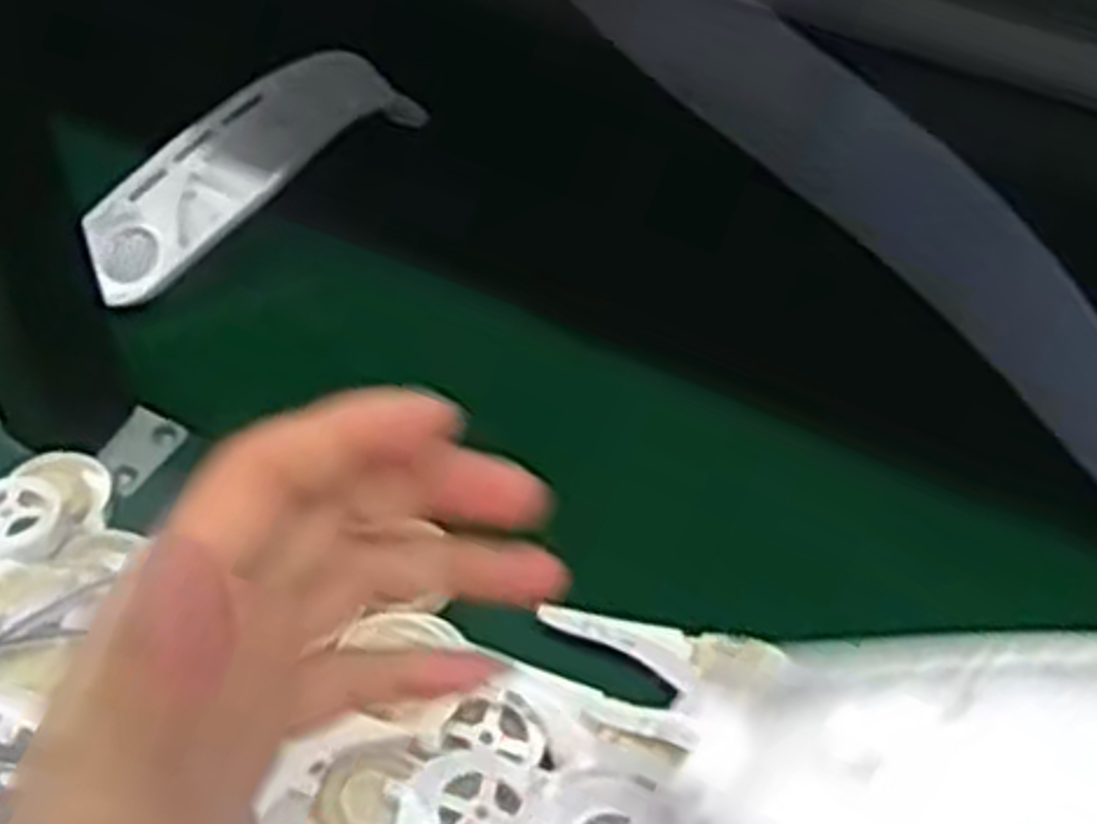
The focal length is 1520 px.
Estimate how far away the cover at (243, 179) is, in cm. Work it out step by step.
Endpoints: (89, 265), (382, 74)
Actual size ≈ 16.7 cm
Size in the image = √((382 - 89)² + (265 - 74)²) = 350 px
Depth = focal length × actual size / size in the image = 1520 × 16.7 / 350 = 72.5 cm
